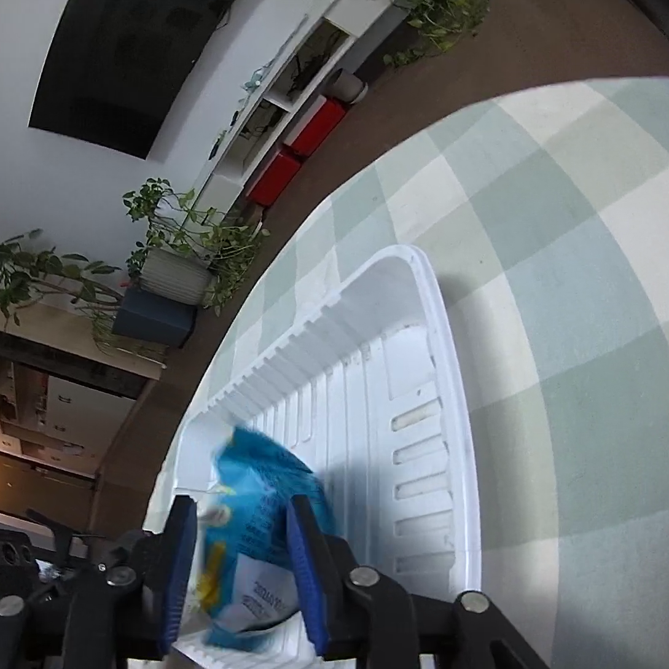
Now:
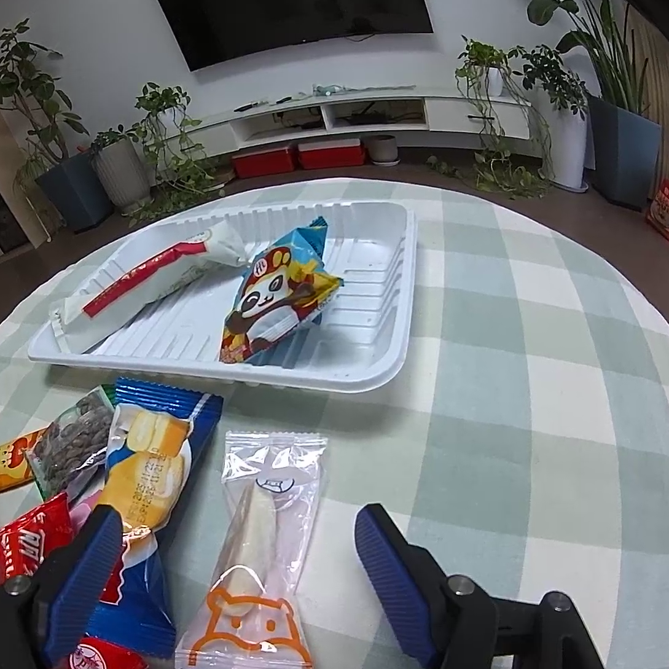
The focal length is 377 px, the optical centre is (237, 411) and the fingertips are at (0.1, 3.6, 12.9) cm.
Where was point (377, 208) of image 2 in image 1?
[373, 278]
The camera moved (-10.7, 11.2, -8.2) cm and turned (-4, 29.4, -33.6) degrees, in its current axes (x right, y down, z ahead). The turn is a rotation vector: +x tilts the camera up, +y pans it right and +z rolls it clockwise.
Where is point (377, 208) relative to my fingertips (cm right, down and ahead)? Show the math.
Match in image 1: (373, 278)
Lens distortion: too large to triangulate
Depth: about 25.5 cm
Right of the camera: about 11.2 cm
Down from the camera: about -16.3 cm
Offset = (right, down, depth) - fingertips = (11.2, -16.3, 25.5) - (0.1, 3.6, 12.9) = (11.1, -19.9, 12.6) cm
Between the fingers? no
